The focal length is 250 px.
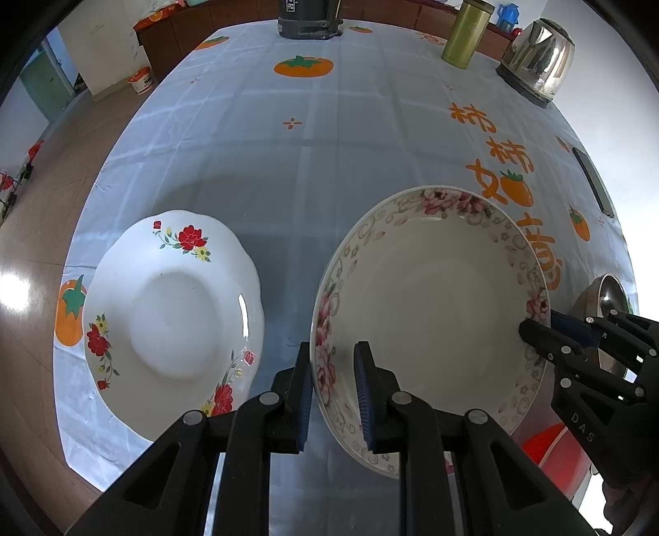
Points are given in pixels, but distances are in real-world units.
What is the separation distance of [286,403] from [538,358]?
0.169 metres

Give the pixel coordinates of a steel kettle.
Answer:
(535,62)

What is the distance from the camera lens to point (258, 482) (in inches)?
1.68

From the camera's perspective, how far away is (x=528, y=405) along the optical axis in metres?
0.117

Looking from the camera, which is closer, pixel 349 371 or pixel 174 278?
pixel 349 371

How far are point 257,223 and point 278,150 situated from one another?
3.35 inches

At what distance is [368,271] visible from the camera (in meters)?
0.132

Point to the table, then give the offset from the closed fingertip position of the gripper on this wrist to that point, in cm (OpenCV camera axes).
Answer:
[312,164], offset (-1.8, -14.6, 8.8)

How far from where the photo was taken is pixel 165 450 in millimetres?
48

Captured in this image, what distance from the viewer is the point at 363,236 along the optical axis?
0.121 metres

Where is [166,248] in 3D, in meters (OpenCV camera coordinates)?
(-0.137, -0.029, 0.175)

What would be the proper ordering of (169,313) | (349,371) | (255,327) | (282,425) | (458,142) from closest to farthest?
(282,425)
(349,371)
(255,327)
(169,313)
(458,142)

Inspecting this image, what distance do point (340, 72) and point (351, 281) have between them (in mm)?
337

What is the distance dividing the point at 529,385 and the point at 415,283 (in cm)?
11.3

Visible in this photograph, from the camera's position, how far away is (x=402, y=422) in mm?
68

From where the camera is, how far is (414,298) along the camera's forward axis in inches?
5.60

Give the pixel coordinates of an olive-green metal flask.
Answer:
(467, 32)

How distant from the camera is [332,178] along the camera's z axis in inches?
8.44

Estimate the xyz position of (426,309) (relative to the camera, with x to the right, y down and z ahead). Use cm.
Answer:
(5.6, 1.5, 14.3)

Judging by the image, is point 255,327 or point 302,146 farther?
point 302,146
